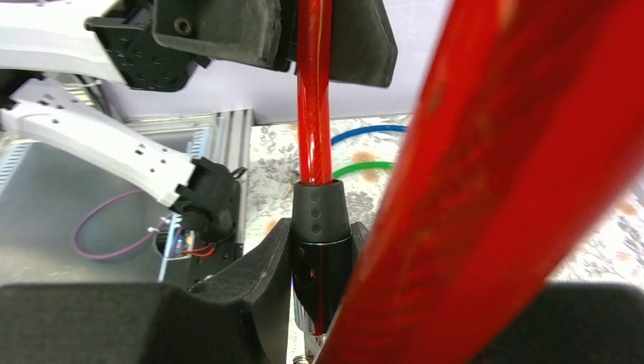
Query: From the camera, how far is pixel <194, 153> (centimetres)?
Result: 66.4 centimetres
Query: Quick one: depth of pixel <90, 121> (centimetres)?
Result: 37.8 centimetres
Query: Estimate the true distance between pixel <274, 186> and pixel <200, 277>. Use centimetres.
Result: 20.4 centimetres
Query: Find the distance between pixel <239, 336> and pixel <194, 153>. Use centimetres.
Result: 66.4 centimetres
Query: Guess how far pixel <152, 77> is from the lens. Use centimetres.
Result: 25.8 centimetres
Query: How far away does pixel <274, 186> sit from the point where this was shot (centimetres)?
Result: 61.2 centimetres
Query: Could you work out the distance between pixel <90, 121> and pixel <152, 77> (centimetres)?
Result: 18.1 centimetres
